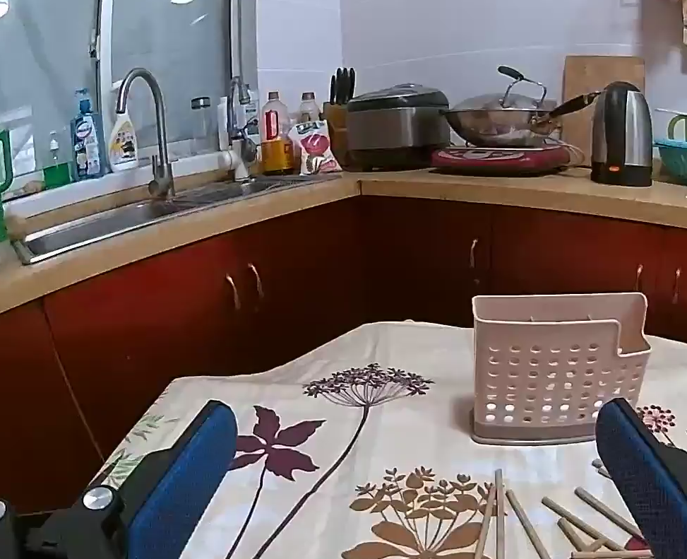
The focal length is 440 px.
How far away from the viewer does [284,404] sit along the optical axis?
0.529 meters

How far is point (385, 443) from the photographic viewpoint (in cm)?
44.1

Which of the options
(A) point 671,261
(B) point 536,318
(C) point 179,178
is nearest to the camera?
(B) point 536,318

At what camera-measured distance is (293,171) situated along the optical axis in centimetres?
134.0

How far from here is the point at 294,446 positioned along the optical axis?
1.485ft

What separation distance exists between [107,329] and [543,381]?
0.669 m

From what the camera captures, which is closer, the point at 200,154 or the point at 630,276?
the point at 630,276

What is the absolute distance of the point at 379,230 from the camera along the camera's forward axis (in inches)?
42.93

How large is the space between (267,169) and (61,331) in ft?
2.929

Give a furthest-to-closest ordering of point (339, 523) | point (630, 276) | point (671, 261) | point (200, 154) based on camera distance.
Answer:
point (200, 154)
point (630, 276)
point (671, 261)
point (339, 523)

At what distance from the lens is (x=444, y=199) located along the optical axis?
3.049 ft

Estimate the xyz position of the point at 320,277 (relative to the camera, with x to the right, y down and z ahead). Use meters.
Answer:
(-0.055, -0.005, 1.034)

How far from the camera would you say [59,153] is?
102.0 cm

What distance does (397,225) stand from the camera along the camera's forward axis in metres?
1.044

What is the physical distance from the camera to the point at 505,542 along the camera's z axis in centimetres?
29.6

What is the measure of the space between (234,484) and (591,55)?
1.382m

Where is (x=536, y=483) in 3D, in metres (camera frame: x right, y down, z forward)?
(0.175, 0.194, 0.349)

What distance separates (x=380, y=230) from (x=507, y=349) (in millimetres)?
738

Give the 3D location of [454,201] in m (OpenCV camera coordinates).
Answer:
(0.237, -0.170, 0.913)

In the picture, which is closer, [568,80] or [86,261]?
[86,261]

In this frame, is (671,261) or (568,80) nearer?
(671,261)

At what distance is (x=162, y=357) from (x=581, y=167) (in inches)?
45.36

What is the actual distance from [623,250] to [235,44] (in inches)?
58.26
